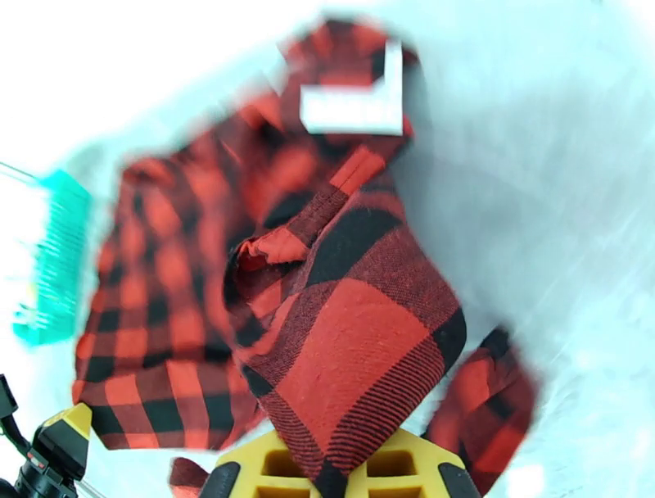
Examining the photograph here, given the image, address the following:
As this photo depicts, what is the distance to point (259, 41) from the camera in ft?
1.38

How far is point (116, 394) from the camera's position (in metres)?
0.29

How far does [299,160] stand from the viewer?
31.8 centimetres

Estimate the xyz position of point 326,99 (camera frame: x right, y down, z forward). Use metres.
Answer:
(-0.011, -0.149, 0.315)

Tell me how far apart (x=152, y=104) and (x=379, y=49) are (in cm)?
41.8

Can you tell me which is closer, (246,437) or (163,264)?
(246,437)

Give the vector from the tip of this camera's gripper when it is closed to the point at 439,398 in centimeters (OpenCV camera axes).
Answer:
(7.6, 6.4, 15.1)

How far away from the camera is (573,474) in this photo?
177mm

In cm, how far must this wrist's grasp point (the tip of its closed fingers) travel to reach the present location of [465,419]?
16.0

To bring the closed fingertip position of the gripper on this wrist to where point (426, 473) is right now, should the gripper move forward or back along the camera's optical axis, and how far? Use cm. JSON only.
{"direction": "back", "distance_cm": 3.4}

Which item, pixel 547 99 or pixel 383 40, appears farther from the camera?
pixel 383 40

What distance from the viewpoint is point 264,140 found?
0.34 meters

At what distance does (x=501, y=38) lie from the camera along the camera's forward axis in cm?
28.5

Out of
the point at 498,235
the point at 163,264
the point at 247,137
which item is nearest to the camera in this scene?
the point at 498,235

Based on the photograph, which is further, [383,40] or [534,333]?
[383,40]

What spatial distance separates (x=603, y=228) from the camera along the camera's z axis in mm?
216

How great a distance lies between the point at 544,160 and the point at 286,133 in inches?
9.73

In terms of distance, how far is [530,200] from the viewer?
248mm

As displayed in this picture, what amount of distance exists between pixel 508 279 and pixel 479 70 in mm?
210

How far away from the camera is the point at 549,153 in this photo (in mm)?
247

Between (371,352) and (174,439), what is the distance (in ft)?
1.05

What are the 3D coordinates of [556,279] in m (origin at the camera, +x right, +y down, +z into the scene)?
(0.171, 0.022, 0.227)

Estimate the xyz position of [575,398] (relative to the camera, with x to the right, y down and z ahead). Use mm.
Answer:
(186, 114, 197)

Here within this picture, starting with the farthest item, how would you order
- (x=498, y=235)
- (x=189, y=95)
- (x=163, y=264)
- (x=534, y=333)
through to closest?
(x=189, y=95), (x=163, y=264), (x=498, y=235), (x=534, y=333)

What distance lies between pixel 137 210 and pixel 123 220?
4.5 centimetres

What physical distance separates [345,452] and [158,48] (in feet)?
1.78

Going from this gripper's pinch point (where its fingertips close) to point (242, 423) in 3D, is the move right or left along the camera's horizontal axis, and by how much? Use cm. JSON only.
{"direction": "left", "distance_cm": 9.2}
